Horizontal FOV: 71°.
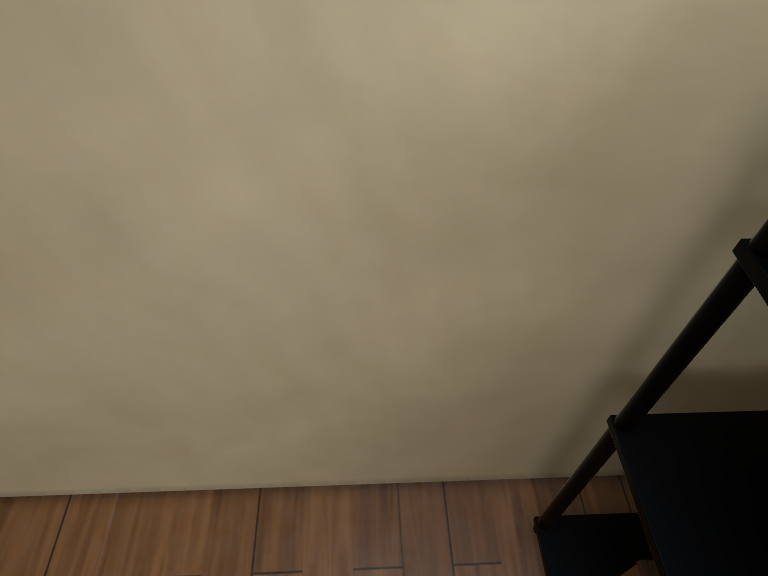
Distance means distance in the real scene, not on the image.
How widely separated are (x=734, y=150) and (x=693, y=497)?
0.578 meters

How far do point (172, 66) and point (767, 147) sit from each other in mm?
747

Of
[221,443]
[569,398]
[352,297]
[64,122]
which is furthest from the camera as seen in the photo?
[221,443]

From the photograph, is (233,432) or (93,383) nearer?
(93,383)

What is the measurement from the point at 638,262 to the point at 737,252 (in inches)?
8.00

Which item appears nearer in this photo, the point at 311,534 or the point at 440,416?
the point at 440,416

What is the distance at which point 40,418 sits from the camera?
3.821ft

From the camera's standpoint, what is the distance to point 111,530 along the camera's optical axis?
1.441m

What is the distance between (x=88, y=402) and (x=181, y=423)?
0.639 feet

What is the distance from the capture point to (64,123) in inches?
24.99

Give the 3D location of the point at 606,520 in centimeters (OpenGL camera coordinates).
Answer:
(59.9, -62.5, -145.1)

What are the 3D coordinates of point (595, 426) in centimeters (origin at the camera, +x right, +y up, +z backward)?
(51.9, -34.0, -132.4)

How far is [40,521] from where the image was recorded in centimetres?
145.0

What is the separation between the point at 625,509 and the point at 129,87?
1.577 meters

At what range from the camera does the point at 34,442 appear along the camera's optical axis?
4.097 feet

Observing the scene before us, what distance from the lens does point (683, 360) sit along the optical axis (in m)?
0.807

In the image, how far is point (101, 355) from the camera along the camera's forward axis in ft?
3.270

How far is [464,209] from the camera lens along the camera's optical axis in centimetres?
76.6

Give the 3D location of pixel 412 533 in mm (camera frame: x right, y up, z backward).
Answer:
(77, -664, -1460)

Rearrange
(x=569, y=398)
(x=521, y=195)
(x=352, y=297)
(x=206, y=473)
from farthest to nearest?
(x=206, y=473)
(x=569, y=398)
(x=352, y=297)
(x=521, y=195)

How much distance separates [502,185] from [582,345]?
1.503 feet

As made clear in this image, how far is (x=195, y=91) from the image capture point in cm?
61.2

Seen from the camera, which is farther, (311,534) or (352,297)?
(311,534)
